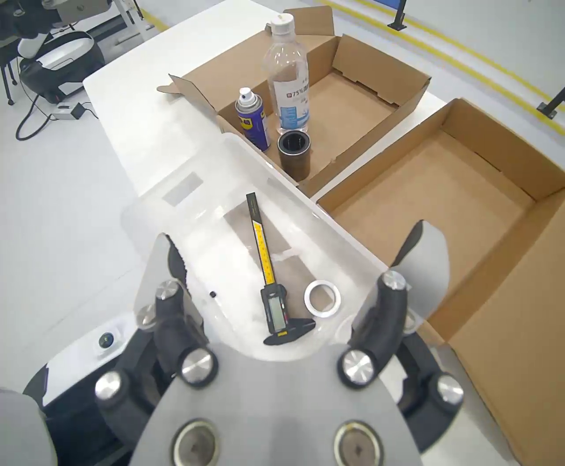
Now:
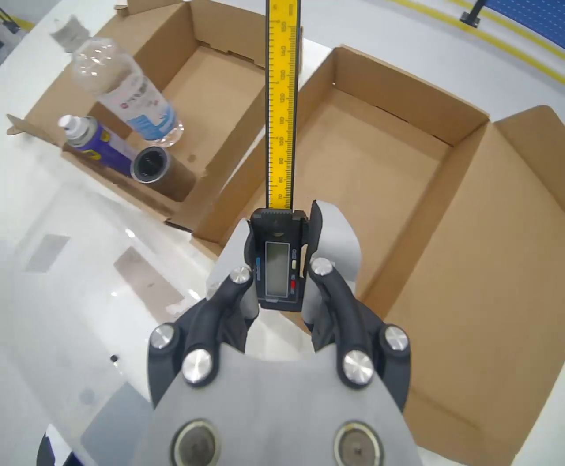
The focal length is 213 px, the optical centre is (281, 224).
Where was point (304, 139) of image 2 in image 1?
[409, 162]
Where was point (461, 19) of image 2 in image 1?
[538, 108]
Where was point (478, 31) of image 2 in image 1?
[552, 123]
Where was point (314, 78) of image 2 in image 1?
[431, 118]
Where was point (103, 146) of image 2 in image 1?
[258, 120]
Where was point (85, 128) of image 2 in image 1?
[255, 102]
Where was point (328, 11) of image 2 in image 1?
hidden
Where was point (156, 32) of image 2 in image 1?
[310, 52]
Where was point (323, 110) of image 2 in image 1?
[428, 144]
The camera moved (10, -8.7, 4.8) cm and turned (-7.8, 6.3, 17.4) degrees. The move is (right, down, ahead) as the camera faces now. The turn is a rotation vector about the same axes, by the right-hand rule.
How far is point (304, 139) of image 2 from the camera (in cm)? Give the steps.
Same point in image 1: (409, 162)
Lens distortion: small
With the camera's turn undone = (409, 162) rotated by (7.8, -6.3, -17.4) degrees = (358, 101)
Shift in x = 358 - 304 = 54 px
Pixels from centre = 358 - 281 = 77 px
Depth = (focal length × move right - pixels from centre × move ahead) / shift = (213 × 10 - 77 × 4.8) / 54 = (2130 - 369.6) / 54 = 1760.4 / 54 = 32.6 cm
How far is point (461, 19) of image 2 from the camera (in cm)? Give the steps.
Same point in image 1: (538, 108)
Lens distortion: too large to triangulate
Depth ≈ 134.7 cm
